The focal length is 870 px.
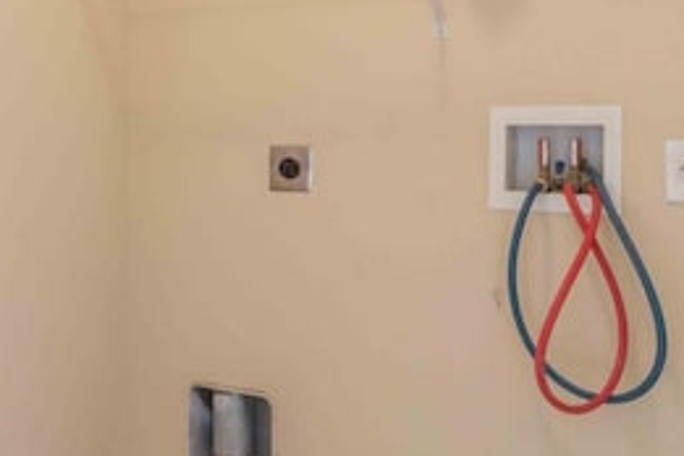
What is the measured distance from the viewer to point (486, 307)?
6.76 feet

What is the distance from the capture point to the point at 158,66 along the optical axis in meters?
2.34

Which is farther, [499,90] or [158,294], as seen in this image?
[158,294]

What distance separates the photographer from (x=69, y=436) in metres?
2.25

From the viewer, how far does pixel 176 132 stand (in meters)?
2.34

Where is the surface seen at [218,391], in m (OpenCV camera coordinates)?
(-0.33, 0.43, 2.34)

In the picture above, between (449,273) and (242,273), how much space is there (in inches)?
21.1

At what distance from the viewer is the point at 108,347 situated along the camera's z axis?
7.84ft

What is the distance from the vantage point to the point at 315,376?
7.36ft

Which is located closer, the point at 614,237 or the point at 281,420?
the point at 614,237

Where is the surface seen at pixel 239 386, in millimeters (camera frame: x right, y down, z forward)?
(-275, 412, 2325)

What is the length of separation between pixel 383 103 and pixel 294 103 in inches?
9.1

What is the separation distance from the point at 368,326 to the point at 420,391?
186mm

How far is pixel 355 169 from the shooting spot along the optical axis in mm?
2151

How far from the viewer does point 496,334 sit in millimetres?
2060

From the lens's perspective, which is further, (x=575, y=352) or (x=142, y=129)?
(x=142, y=129)

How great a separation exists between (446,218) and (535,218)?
19cm

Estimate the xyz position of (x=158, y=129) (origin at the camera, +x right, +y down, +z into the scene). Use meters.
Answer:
(-0.51, -0.27, 2.36)

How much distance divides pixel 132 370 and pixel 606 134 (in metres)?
1.37

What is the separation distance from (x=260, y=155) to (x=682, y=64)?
95 centimetres

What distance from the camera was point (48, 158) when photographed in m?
2.10
